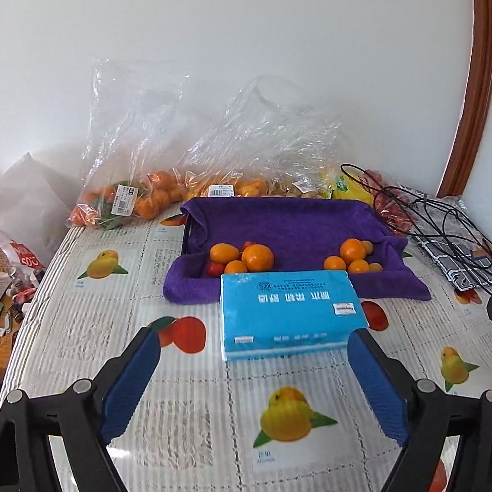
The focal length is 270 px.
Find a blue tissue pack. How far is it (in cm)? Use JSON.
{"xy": [276, 313], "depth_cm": 26.5}
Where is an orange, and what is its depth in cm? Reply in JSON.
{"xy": [257, 256], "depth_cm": 35.8}
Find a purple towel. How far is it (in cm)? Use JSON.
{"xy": [302, 231], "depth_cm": 47.1}
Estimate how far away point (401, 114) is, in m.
0.514
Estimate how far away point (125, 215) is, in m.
0.429
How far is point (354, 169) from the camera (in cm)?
58.5
